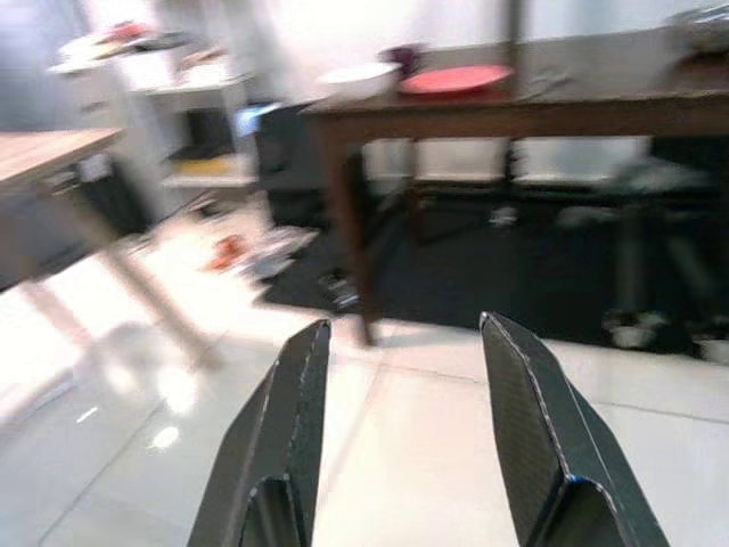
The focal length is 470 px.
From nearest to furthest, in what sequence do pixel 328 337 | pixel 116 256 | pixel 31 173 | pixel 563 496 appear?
pixel 563 496 < pixel 328 337 < pixel 31 173 < pixel 116 256

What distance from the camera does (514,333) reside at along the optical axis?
9.2cm

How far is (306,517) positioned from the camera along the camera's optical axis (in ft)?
0.239

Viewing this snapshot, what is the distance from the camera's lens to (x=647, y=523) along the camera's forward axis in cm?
6.2

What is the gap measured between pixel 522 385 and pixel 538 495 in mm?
18

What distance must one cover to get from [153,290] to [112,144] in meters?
0.352

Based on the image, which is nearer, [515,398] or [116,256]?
[515,398]

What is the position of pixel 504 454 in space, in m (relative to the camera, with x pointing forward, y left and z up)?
(0.086, -0.025, -0.034)

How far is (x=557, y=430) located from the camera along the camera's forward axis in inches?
2.84

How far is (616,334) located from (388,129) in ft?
2.402

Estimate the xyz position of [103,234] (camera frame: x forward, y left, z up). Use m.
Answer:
(1.015, 0.586, 0.086)

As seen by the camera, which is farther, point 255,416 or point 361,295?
point 361,295

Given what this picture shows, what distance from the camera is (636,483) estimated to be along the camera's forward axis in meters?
0.066

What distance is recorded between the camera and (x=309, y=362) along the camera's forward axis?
0.087 metres

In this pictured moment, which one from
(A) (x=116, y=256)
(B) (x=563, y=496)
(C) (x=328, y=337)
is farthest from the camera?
(A) (x=116, y=256)

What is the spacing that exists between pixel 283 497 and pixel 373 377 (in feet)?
3.644

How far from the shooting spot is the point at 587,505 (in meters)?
0.066

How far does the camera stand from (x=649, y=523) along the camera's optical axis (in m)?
0.063

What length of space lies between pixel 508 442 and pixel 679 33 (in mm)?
1077

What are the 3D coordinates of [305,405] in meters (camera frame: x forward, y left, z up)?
(0.080, 0.011, -0.023)

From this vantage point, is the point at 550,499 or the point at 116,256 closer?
the point at 550,499

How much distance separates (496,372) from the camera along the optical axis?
9.1cm
